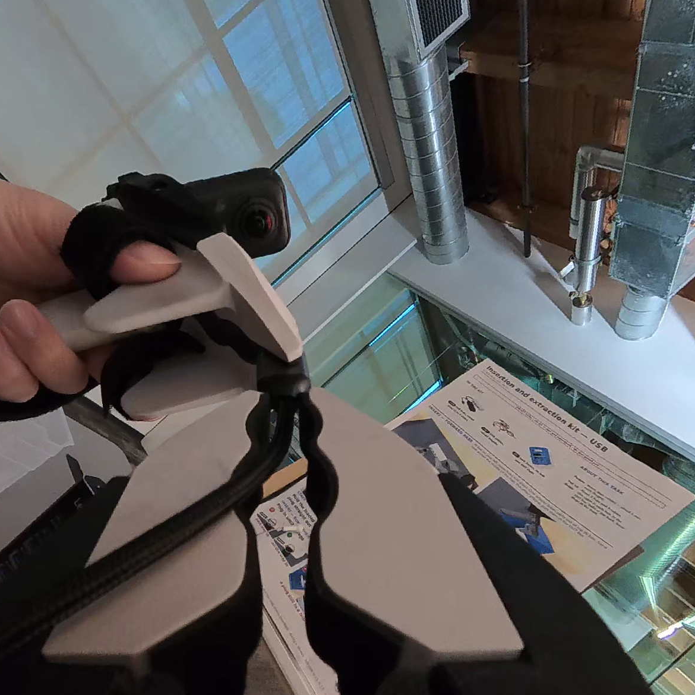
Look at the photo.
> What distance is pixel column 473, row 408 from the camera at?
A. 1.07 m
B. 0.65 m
B. 0.65 m
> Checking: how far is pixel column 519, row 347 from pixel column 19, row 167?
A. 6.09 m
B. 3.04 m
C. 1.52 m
B. 3.04 m
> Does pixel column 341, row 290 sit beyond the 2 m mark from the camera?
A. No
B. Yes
B. Yes
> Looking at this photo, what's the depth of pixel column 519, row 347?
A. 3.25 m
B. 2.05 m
A. 3.25 m
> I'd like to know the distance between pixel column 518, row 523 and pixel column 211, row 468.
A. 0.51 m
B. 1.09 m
A. 0.51 m
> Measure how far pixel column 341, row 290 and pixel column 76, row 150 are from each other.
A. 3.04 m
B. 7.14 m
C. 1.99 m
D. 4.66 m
C. 1.99 m
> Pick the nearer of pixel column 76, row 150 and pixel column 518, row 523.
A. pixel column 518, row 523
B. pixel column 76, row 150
A. pixel column 518, row 523
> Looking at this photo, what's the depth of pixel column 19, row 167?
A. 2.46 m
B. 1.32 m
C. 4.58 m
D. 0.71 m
A. 2.46 m
